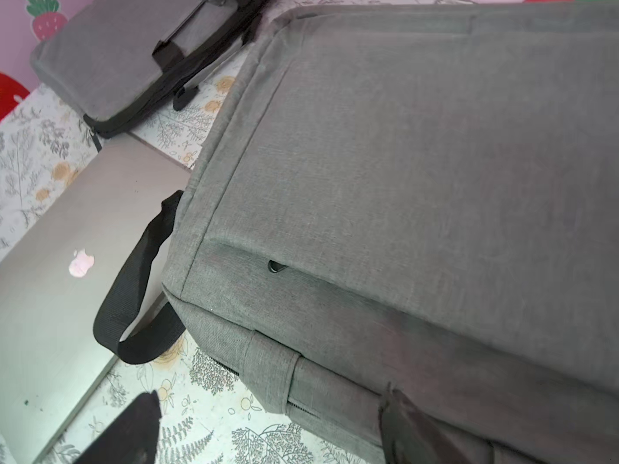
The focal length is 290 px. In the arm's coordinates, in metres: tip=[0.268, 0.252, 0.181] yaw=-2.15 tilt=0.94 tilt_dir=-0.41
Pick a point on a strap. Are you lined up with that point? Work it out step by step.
Strap: at (143, 346)
Spot straight below the gripper: (300, 407)
Error right in the picture ≈ -0.153 m
Error up in the picture ≈ 0.044 m
Picture right, in the arm's axes = (cos(yaw), sin(yaw)) = (cos(-2.15), sin(-2.15)) = (-0.547, -0.837)
Picture up, in the arm's axes = (-sin(yaw), cos(yaw)) = (0.837, -0.547)
Move = error right * picture right + error up * picture up = -0.153 * (-0.547, -0.837) + 0.044 * (0.837, -0.547) = (0.121, 0.104) m
New position = tip + move = (0.268, 0.252) + (0.121, 0.104) = (0.389, 0.356) m
Distance to move = sqrt(0.121^2 + 0.104^2) = 0.160 m
Lined up (within 0.02 m)? 0.160 >= 0.02, so no
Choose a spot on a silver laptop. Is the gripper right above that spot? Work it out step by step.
Silver laptop: at (34, 357)
Spot straight below the gripper: (300, 407)
Error right in the picture ≈ -0.288 m
Error up in the picture ≈ 0.038 m
Picture right, in the arm's axes = (cos(yaw), sin(yaw)) = (cos(-2.15), sin(-2.15)) = (-0.547, -0.837)
Picture up, in the arm's axes = (-sin(yaw), cos(yaw)) = (0.837, -0.547)
Move = error right * picture right + error up * picture up = -0.288 * (-0.547, -0.837) + 0.038 * (0.837, -0.547) = (0.189, 0.220) m
New position = tip + move = (0.268, 0.252) + (0.189, 0.220) = (0.457, 0.472) m
Distance to move = sqrt(0.189^2 + 0.220^2) = 0.290 m
Lined up (within 0.02 m)? 0.290 >= 0.02, so no
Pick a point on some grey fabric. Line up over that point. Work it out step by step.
Grey fabric: at (443, 157)
Spot straight below the gripper: (300, 407)
Error right in the picture ≈ 0.104 m
Error up in the picture ≈ 0.141 m
Picture right, in the arm's axes = (cos(yaw), sin(yaw)) = (cos(-2.15), sin(-2.15)) = (-0.547, -0.837)
Picture up, in the arm's axes = (-sin(yaw), cos(yaw)) = (0.837, -0.547)
Move = error right * picture right + error up * picture up = 0.104 * (-0.547, -0.837) + 0.141 * (0.837, -0.547) = (0.061, -0.164) m
New position = tip + move = (0.268, 0.252) + (0.061, -0.164) = (0.329, 0.088) m
Distance to move = sqrt(0.061^2 + (-0.164)^2) = 0.175 m
Already lined up (within 0.02 m)? 0.175 >= 0.02, so no
